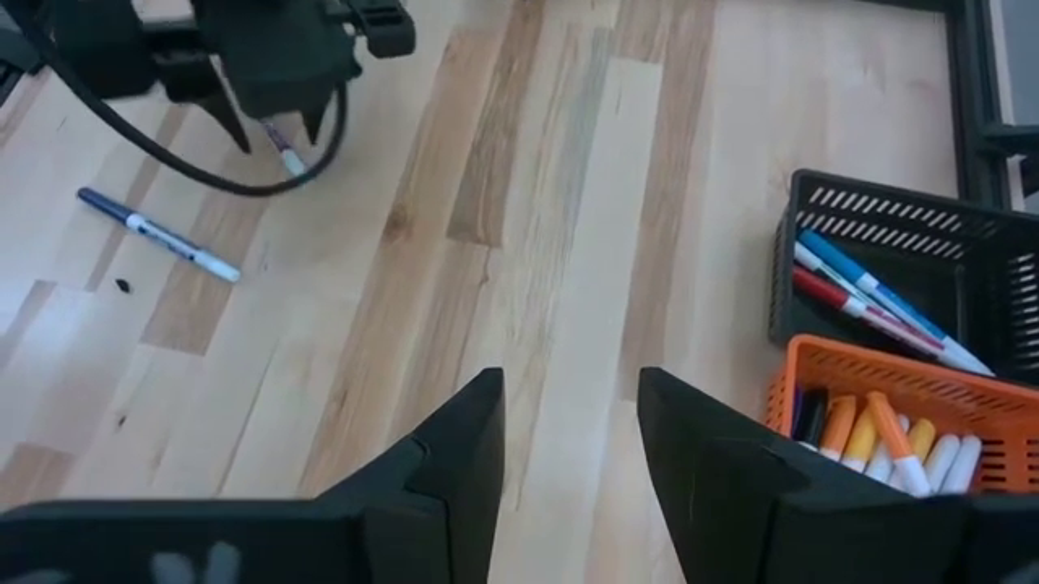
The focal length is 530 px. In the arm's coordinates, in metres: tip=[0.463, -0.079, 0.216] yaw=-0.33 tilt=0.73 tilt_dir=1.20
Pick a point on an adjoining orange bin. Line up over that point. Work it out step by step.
Adjoining orange bin: at (971, 404)
Where the gripper would land: (524, 460)
Offset right in the image ≈ 0.254 m
Offset up in the image ≈ 0.029 m
Image right, in the arm's axes = (cos(yaw), sin(yaw)) = (cos(-0.33), sin(-0.33)) = (0.946, -0.324)
Image up, in the arm's axes = (-sin(yaw), cos(yaw)) = (0.324, 0.946)
Move = offset right × image right + offset up × image up = 0.254 × (0.946, -0.324) + 0.029 × (0.324, 0.946) = (0.250, -0.055) m
Target = tip + move = (0.463, -0.079) + (0.250, -0.055) = (0.713, -0.134) m
Length of the move = √(0.250² + (-0.055)²) = 0.256 m
Lined up before the move (within 0.02 m)? 0.256 ≥ 0.02, so no
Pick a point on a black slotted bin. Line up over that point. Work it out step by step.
Black slotted bin: at (950, 252)
Where the gripper would land: (524, 460)
Offset right in the image ≈ 0.286 m
Offset up in the image ≈ 0.134 m
Image right, in the arm's axes = (cos(yaw), sin(yaw)) = (cos(-0.33), sin(-0.33)) = (0.946, -0.324)
Image up, in the arm's axes = (-sin(yaw), cos(yaw)) = (0.324, 0.946)
Move = offset right × image right + offset up × image up = 0.286 × (0.946, -0.324) + 0.134 × (0.324, 0.946) = (0.314, 0.034) m
Target = tip + move = (0.463, -0.079) + (0.314, 0.034) = (0.777, -0.045) m
Length of the move = √(0.314² + 0.034²) = 0.316 m
Lined up before the move (within 0.02 m)? 0.316 ≥ 0.02, so no
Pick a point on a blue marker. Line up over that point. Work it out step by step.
Blue marker: at (135, 221)
Where the gripper would land: (524, 460)
Offset right in the image ≈ -0.272 m
Offset up in the image ≈ 0.155 m
Image right, in the arm's axes = (cos(yaw), sin(yaw)) = (cos(-0.33), sin(-0.33)) = (0.946, -0.324)
Image up, in the arm's axes = (-sin(yaw), cos(yaw)) = (0.324, 0.946)
Move = offset right × image right + offset up × image up = -0.272 × (0.946, -0.324) + 0.155 × (0.324, 0.946) = (-0.207, 0.235) m
Target = tip + move = (0.463, -0.079) + (-0.207, 0.235) = (0.256, 0.156) m
Length of the move = √((-0.207)² + 0.235²) = 0.313 m
Lined up before the move (within 0.02 m)? 0.313 ≥ 0.02, so no
